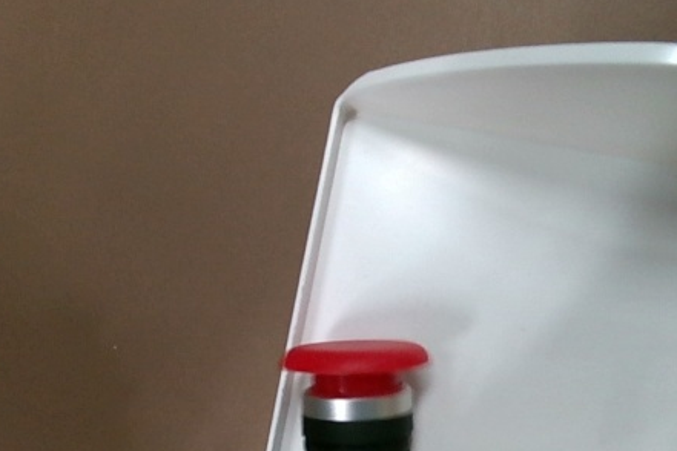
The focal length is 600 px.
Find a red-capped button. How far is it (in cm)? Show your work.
Pixel: (352, 370)
Edges: (286, 369), (413, 369)
Span in the image = 413 − 286 = 127 px
Physical span ≈ 3.1 cm
Distance = focal length × physical span ÷ span in the image = 600 × 3.1 ÷ 127 = 14.6 cm
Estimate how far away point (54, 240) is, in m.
0.340
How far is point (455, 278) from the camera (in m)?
0.170
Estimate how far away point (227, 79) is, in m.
0.333
